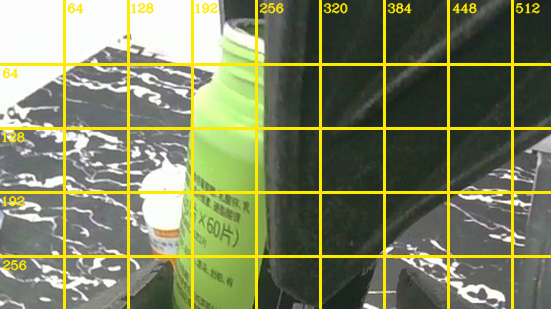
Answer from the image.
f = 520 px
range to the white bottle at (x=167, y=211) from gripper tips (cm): 32
